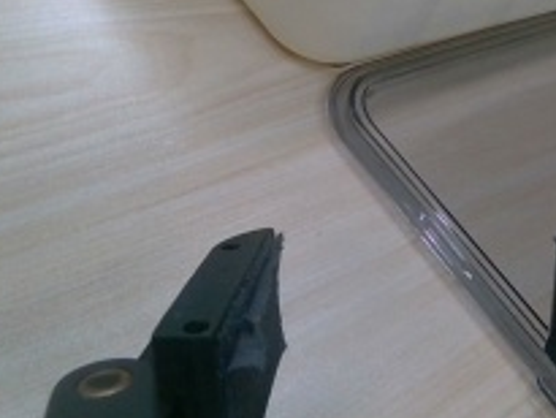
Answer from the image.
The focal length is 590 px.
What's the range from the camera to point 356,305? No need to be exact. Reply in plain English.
The z-distance from the camera to point 356,305 is 7 inches.

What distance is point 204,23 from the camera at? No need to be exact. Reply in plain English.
Looking through the camera, point 204,23 is about 9 inches away.

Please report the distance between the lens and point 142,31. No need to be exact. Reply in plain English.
The estimated depth of point 142,31 from the camera is 9 inches.

